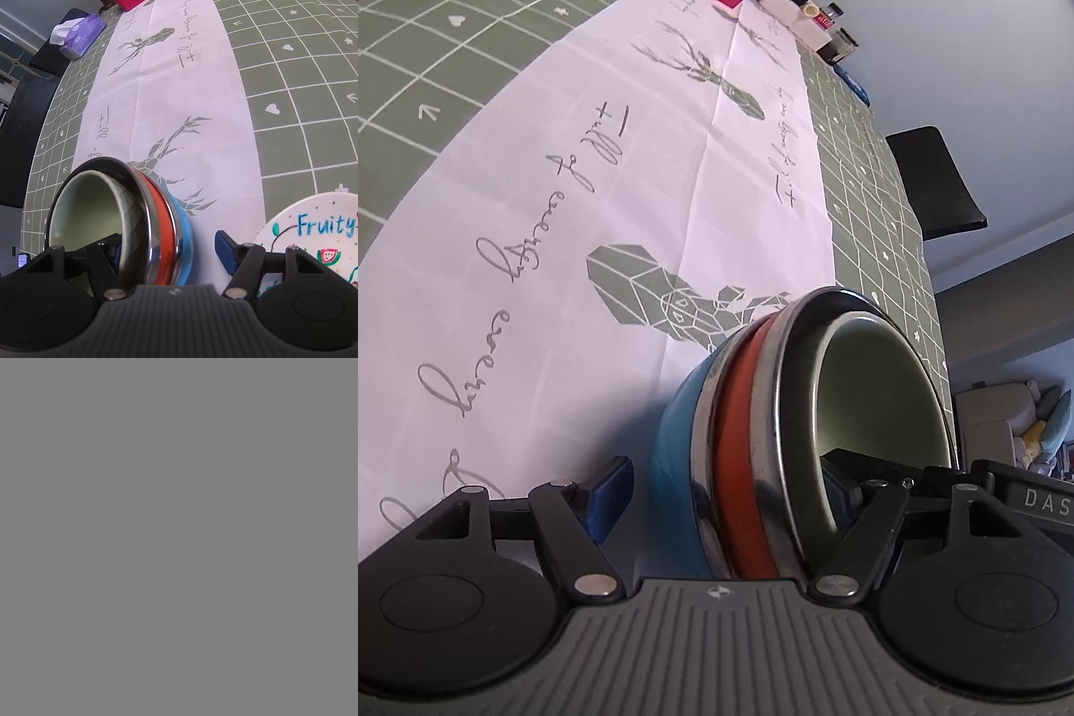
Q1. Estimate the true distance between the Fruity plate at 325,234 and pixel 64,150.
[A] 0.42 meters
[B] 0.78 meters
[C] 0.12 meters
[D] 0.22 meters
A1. A

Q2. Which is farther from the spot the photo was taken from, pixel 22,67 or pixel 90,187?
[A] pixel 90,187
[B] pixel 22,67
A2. B

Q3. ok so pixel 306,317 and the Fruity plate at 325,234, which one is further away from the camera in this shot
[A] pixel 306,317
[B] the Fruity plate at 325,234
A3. B

